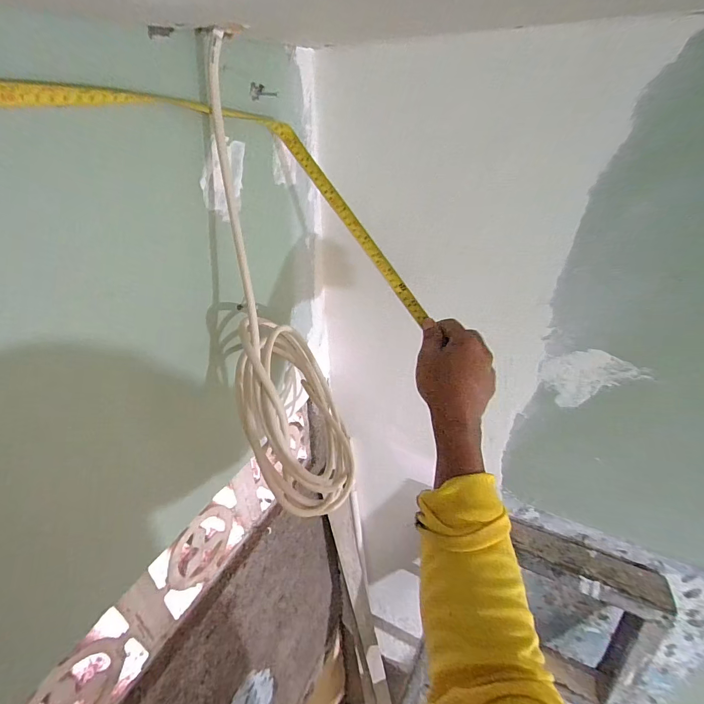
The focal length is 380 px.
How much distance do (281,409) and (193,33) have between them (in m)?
0.382

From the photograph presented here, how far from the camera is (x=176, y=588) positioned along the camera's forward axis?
22.33 inches

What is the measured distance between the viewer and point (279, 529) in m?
0.785

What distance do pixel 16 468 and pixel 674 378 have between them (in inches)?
28.15

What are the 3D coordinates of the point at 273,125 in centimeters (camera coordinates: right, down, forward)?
(-9.6, -27.7, 46.1)

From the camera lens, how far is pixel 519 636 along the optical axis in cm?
31.9

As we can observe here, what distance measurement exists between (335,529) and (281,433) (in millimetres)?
643

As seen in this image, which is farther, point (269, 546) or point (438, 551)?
point (269, 546)

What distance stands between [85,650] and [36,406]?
335 mm

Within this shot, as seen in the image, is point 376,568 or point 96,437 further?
point 376,568

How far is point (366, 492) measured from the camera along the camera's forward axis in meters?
0.942

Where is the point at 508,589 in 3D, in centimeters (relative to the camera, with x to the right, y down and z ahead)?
(14.1, 21.6, 34.5)

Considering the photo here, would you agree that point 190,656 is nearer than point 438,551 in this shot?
No

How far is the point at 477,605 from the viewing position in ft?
1.103

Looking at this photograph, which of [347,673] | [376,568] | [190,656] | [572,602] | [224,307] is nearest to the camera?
[224,307]

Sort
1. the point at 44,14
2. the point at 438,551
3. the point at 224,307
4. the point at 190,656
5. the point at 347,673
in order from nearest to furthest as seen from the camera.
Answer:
the point at 44,14
the point at 438,551
the point at 224,307
the point at 190,656
the point at 347,673

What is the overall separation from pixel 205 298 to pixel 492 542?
0.408 m

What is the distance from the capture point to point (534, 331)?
58.0 cm

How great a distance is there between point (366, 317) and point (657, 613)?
0.706 m

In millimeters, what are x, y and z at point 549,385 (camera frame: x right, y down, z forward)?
(311, 53, 604)

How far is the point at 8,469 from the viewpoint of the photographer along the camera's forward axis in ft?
1.069

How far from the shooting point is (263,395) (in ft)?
1.391

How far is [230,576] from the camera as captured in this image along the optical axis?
2.182 feet
